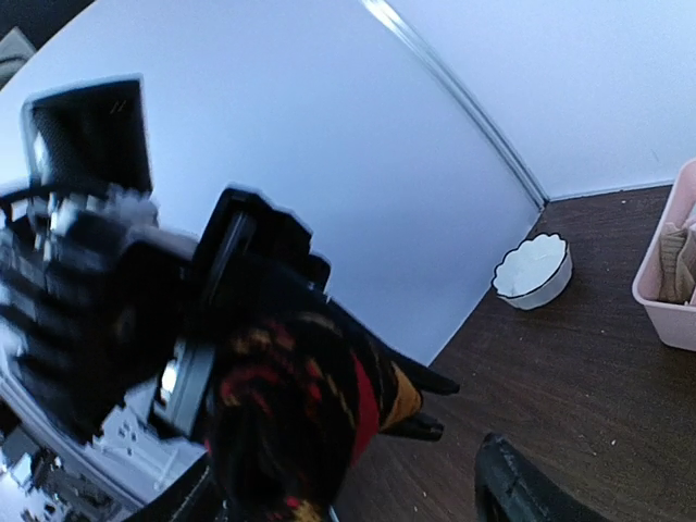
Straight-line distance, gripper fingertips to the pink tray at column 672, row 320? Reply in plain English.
The pink tray at column 672, row 320 sits 0.331 m from the gripper's fingertips.
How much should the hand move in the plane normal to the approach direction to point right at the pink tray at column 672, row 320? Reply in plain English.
The alignment correction needed for the pink tray at column 672, row 320 in gripper coordinates is 0.292 m to the right and 0.064 m down.
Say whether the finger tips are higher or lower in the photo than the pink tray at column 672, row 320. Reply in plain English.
The finger tips are lower in the photo.
